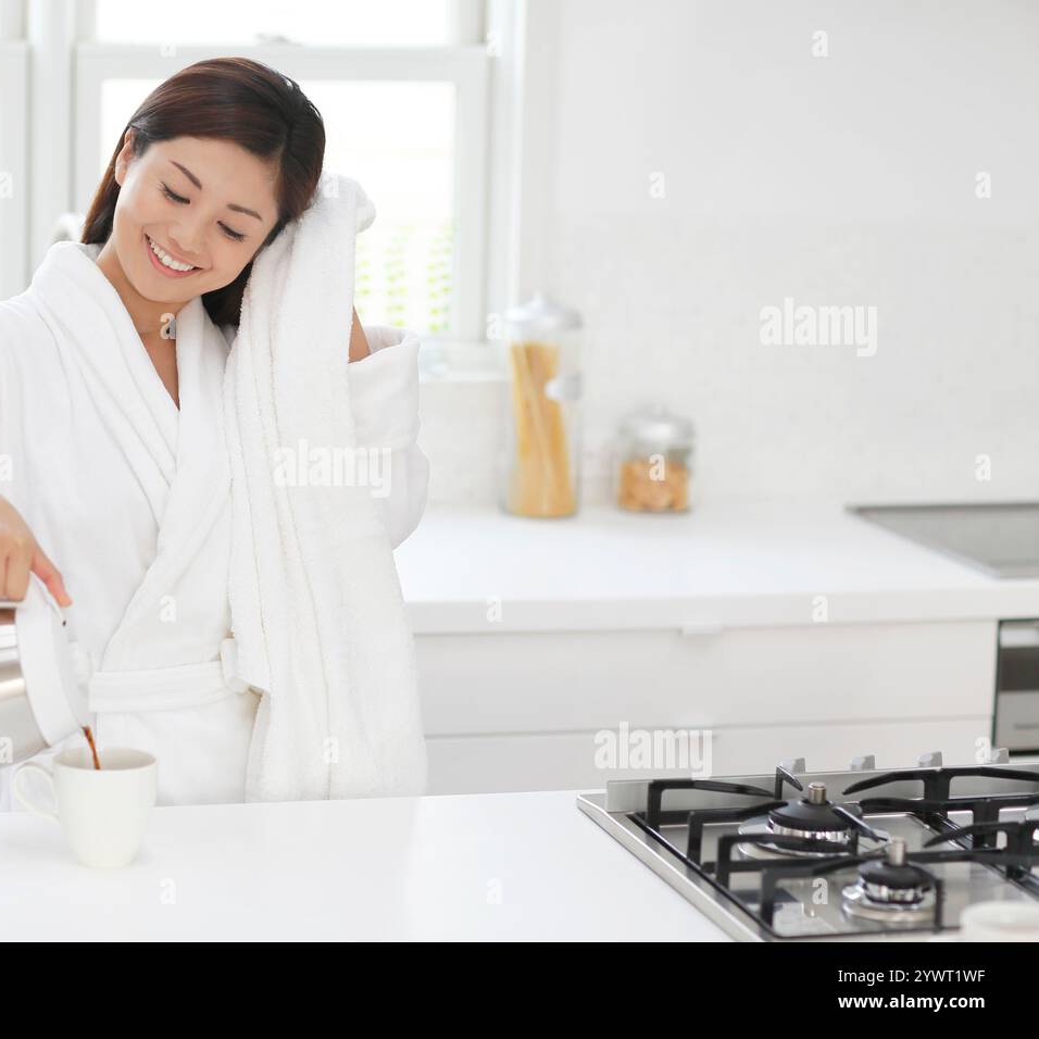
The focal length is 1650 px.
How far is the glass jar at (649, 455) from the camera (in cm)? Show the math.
Opposite edges: (653, 409), (653, 513)
Actual span ≈ 18.2 cm
Span in the image = 513 - 409 = 104 px
Depth = focal length · actual span / span in the image = 1650 · 18.2 / 104 = 288.8 cm
